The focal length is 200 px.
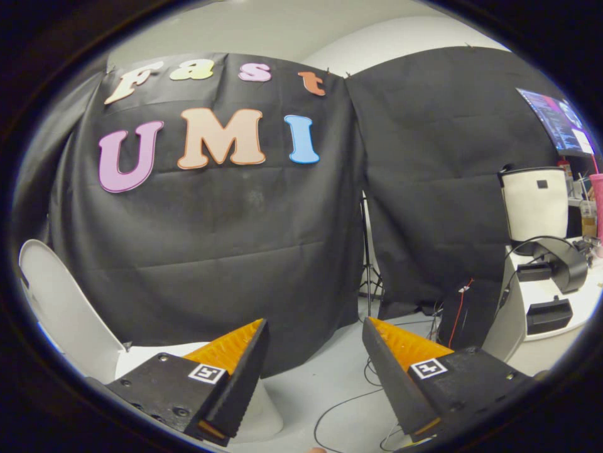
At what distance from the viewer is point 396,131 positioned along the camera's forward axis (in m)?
0.72

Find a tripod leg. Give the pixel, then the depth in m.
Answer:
(368, 264), 0.865 m

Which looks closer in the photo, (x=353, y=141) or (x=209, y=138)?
(x=209, y=138)

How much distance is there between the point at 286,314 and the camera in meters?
0.69

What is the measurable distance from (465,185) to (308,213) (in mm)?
603

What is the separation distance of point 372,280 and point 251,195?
669 mm

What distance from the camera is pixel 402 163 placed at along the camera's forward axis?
0.72m

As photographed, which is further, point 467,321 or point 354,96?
point 354,96

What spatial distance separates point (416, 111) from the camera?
615 mm

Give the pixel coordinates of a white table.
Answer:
(546, 302)

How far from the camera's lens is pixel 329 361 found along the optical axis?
1.848 ft

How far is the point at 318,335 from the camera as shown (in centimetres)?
73.6

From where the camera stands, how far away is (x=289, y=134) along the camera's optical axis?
793 mm

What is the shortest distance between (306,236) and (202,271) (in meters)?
0.40

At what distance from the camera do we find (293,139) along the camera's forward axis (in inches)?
31.43

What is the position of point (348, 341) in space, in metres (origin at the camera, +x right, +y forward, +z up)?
(0.181, 0.687, -0.540)

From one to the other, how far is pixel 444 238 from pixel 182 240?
90.9 centimetres

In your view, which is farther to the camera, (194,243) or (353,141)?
(353,141)

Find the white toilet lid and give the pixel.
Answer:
(62, 307)

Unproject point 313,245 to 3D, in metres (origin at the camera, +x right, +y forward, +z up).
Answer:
(0.046, 0.765, -0.083)

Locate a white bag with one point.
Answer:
(535, 202)
